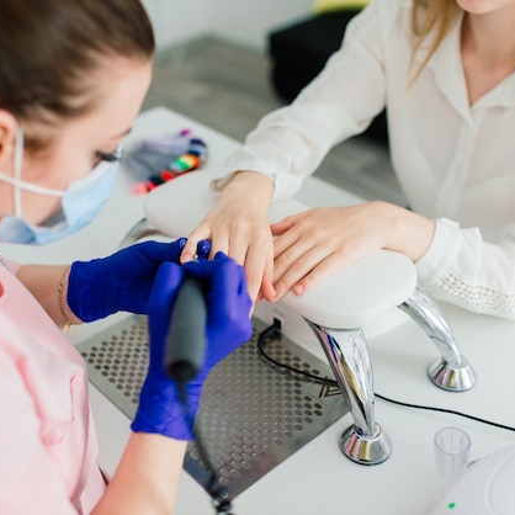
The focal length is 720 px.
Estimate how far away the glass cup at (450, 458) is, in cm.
76.3
